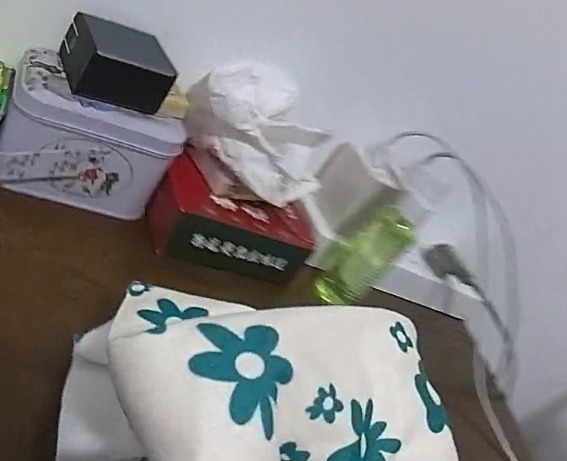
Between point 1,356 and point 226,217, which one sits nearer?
point 1,356

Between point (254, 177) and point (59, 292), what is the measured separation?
0.142 m

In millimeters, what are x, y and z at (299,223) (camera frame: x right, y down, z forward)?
(11, -5, 406)

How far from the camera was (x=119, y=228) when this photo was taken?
0.340 meters

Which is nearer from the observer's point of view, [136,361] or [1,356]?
[136,361]

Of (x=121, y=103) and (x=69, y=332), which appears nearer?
(x=69, y=332)

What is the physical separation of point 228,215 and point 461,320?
30.1 cm

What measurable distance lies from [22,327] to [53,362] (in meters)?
0.023

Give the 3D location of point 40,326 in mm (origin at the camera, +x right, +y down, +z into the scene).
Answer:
(-114, 43, 250)

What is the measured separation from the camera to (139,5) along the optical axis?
335 millimetres

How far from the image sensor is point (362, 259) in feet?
1.339

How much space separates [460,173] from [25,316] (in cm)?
38.1

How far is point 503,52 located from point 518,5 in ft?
0.138

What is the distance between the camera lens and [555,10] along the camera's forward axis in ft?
1.346

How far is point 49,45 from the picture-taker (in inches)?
13.00

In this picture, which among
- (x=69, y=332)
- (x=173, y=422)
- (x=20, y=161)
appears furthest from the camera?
(x=20, y=161)

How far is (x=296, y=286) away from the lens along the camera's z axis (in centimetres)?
40.8

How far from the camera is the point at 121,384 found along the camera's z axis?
128 mm

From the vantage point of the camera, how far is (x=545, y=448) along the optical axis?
1.014 meters

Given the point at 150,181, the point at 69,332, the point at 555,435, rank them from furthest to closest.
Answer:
the point at 555,435
the point at 150,181
the point at 69,332

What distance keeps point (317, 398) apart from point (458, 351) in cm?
38.7

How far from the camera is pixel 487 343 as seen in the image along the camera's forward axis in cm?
53.8

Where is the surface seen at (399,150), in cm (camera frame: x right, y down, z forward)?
(9.3, -6.6, 45.4)
